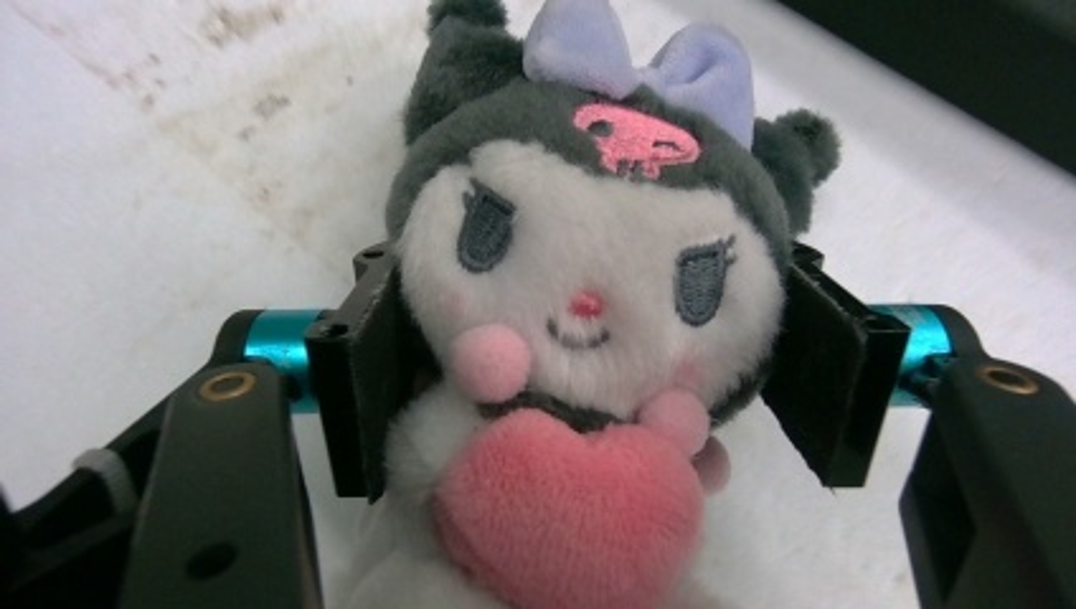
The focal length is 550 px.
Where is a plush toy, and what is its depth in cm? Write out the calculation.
Location: (600, 199)
Edges: (403, 296), (777, 330)
Span in pixels = sqrt((777 - 403)^2 + (330 - 296)^2) = 376 px
Physical span: about 5.9 cm
Distance from the camera = focal length * physical span / span in pixels = 550 * 5.9 / 376 = 8.6 cm
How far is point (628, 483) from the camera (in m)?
0.07
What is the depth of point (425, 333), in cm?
8.5
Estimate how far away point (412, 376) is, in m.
0.09
